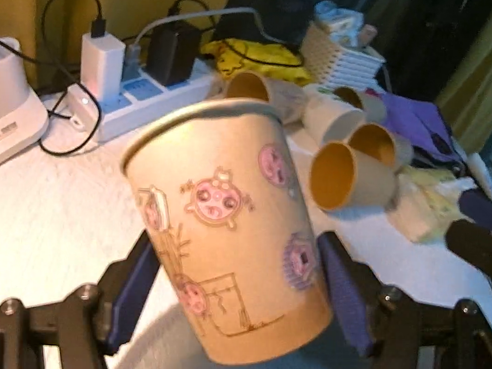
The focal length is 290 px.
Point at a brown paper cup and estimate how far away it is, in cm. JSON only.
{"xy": [211, 175], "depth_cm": 8.7}
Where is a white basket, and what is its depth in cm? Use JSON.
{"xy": [335, 65], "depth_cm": 36.1}
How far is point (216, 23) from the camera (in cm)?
35.3
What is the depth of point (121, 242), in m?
0.20
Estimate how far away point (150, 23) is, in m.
0.28
